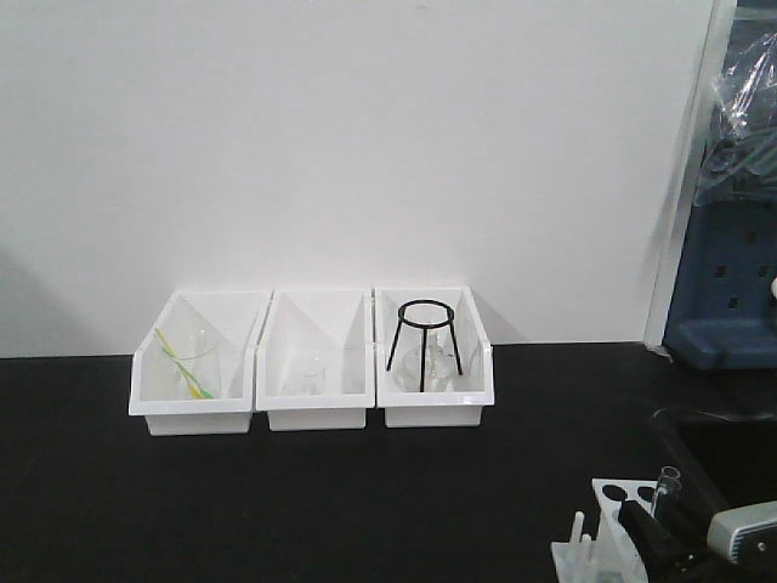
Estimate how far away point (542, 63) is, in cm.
83.8
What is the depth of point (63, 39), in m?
0.79
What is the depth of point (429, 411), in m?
0.80
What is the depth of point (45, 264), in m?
0.92
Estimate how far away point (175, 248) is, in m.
0.92
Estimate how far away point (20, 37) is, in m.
0.79
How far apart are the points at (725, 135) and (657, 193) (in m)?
0.14
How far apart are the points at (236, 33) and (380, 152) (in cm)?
25.2
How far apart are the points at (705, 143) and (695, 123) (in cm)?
3.9
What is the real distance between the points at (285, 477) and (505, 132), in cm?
56.5
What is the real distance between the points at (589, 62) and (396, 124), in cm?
28.5
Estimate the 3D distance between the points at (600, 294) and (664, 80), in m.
0.34
